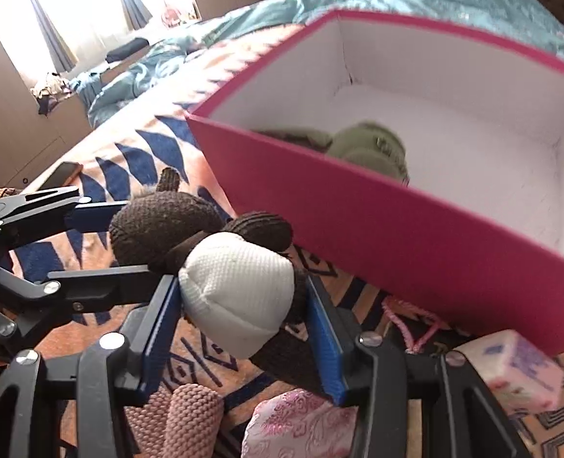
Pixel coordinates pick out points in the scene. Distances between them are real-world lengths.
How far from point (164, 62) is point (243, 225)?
3.218ft

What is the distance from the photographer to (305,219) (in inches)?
7.49

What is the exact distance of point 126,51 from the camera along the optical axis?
170.1 centimetres

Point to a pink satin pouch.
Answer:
(295, 433)

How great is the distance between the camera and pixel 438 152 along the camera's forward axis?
0.827 ft

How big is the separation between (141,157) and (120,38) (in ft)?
7.511

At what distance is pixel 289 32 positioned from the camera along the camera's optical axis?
539 mm

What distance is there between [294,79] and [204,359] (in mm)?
255

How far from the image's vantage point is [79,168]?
0.366m

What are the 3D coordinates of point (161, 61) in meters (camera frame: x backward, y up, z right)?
(-0.858, 0.584, -0.405)

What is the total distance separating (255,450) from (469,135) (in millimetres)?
320

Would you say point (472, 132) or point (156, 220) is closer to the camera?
point (156, 220)

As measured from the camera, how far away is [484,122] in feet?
0.853

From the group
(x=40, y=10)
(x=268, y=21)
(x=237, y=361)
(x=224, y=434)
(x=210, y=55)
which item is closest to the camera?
(x=224, y=434)

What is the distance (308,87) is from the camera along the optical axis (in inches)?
11.29

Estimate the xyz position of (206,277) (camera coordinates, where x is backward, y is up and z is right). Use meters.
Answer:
(-0.101, -0.017, -0.026)

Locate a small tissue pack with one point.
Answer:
[519,365]

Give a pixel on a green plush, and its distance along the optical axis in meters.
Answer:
(368, 144), 0.192 meters

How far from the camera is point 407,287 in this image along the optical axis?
0.563ft

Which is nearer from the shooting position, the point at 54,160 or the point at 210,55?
the point at 210,55
